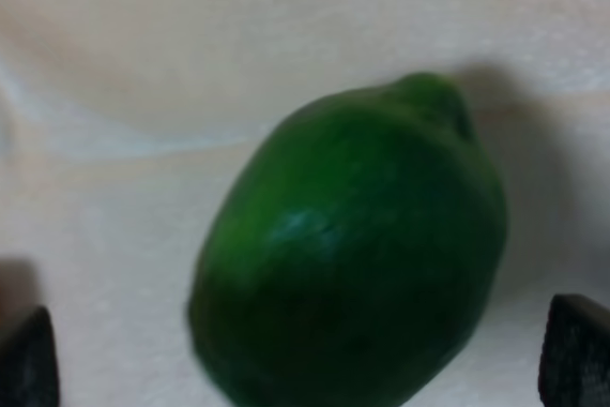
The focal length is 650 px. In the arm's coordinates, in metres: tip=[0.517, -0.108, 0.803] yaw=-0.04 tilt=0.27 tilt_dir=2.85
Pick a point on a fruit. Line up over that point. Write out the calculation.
Fruit: at (348, 262)
Going straight down, the gripper lands at: (292, 335)
Error right in the image ≈ 0.009 m
Error up in the image ≈ 0.014 m
Image right, in the arm's axes = (cos(yaw), sin(yaw)) = (cos(-0.04), sin(-0.04)) = (0.999, -0.040)
Image up, in the arm's axes = (-sin(yaw), cos(yaw)) = (0.040, 0.999)
Move = error right * image right + error up * image up = 0.009 * (0.999, -0.040) + 0.014 * (0.040, 0.999) = (0.010, 0.014) m
New position = tip + move = (0.517, -0.108) + (0.010, 0.014) = (0.527, -0.094) m
Distance to move = sqrt(0.010^2 + 0.014^2) = 0.017 m
Lined up to begin with (within 0.02 m)? 0.017 < 0.02, so yes
